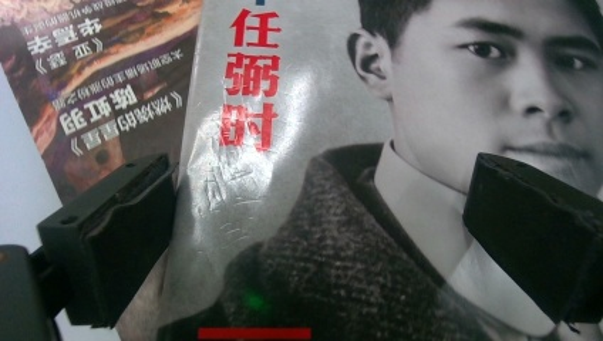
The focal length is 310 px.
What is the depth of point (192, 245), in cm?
8.5
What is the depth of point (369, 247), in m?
0.087
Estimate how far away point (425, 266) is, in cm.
8.7
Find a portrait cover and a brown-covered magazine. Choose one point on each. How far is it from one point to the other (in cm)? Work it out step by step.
Portrait cover: pixel (299, 142), depth ≈ 9.4 cm
Brown-covered magazine: pixel (86, 85), depth ≈ 10.6 cm
Difference in the image plane ≈ 7.7 cm
Depth difference = 10.6 − 9.4 = 1.2 cm
Total distance = √(difference in the image plane² + depth difference²) = √(7.7² + 1.2²) = 7.8 cm
